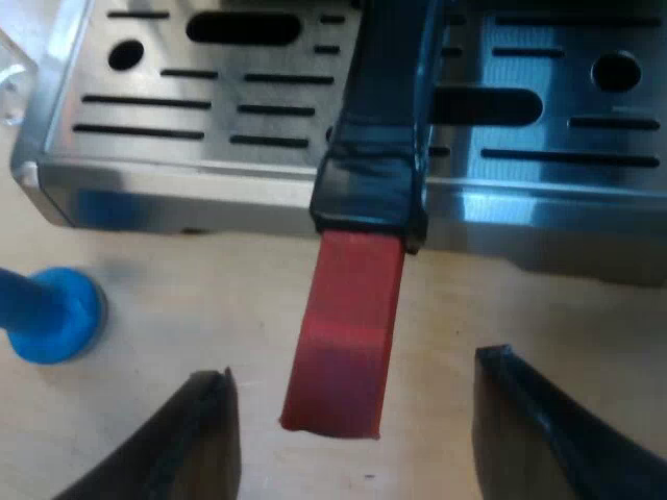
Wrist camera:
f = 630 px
How distant is the spot at <306, 359> from the slotted steel drip tray @ <208, 115>? (in inches)
=> 7.0
What's the range from the camera to the blue tamper @ <47, 313>? (in inches)
=> 12.0
Tell me how far into the scene the slotted steel drip tray @ <208, 115> sits, measured from the camera. (in inches)
=> 11.4
At what distance from the camera does the spot at <306, 359> appear? (in inches)
=> 5.7
I want the depth gap: how far behind the spot at <112, 471> is the spot at <102, 309>? (in inches)
=> 9.7
